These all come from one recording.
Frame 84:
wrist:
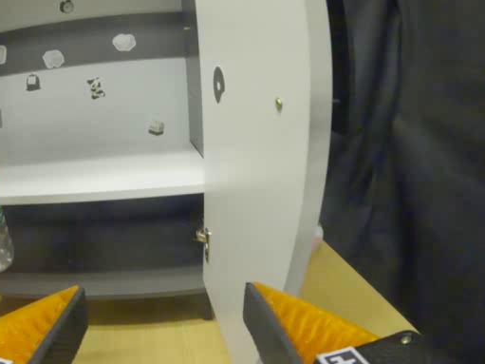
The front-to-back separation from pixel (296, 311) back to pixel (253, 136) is 12 centimetres.
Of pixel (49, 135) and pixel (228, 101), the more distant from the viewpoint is pixel (49, 135).
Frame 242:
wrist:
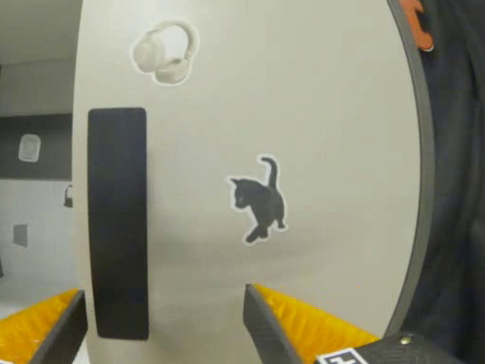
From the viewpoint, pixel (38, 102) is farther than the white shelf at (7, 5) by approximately 20 centimetres.
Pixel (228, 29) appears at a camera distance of 17 centimetres.
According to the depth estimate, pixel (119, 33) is 16 centimetres from the camera.
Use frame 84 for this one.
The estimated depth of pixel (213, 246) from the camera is 42 centimetres.
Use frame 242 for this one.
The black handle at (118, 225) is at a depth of 13 centimetres.
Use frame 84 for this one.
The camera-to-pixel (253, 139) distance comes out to 24 centimetres.
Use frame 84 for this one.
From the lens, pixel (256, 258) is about 26 centimetres away.
